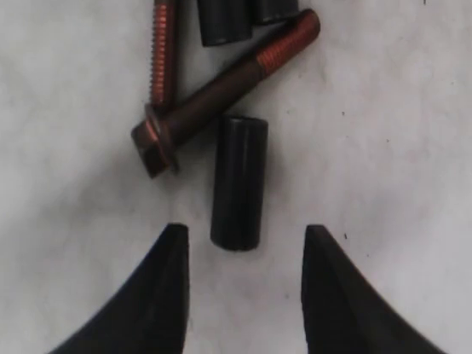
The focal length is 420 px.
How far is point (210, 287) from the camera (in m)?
0.14
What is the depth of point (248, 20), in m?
0.12
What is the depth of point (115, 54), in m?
0.12
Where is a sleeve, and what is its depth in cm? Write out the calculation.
Pixel: (239, 179)
Endpoints: (234, 251), (243, 116)
Size in the image = sqrt((243 - 234)**2 + (251 - 116)**2) = 135 px
Physical size ~ 4.1 cm
Depth = focal length * physical size / size in the image = 420 * 4.1 / 135 = 12.8 cm
